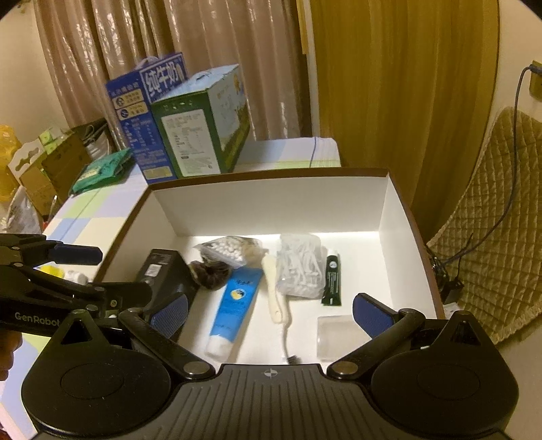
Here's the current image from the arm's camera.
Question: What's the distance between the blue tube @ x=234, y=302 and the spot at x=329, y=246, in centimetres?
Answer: 15.6 cm.

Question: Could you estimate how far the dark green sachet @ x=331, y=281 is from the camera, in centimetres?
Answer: 31.2 cm.

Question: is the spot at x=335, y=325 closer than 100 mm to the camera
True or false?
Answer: False.

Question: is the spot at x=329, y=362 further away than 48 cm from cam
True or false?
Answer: False.

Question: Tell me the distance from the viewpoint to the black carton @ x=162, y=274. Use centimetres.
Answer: 27.0 cm.

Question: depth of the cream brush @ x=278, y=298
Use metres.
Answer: 0.308 m.

